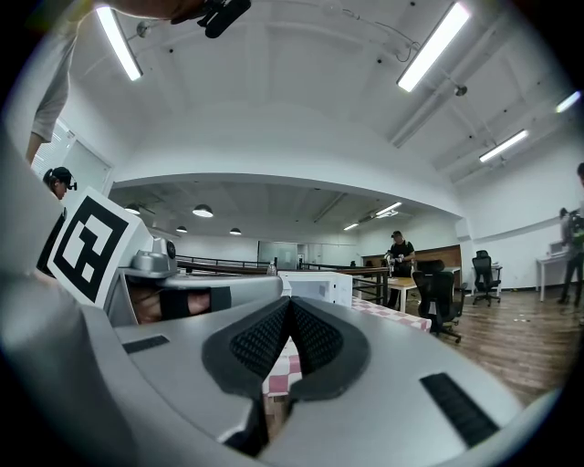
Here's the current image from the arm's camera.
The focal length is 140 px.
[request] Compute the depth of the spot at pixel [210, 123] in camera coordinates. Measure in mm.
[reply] Its depth is about 1693 mm.
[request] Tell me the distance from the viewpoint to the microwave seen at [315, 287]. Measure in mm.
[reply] The camera is 1035 mm from the microwave seen at [315, 287].
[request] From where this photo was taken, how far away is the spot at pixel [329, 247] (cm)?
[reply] Depth: 547.3 cm.
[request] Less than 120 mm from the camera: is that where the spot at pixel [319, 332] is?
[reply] yes
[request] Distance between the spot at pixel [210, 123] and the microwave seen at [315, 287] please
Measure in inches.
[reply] Just about 107.2 in.
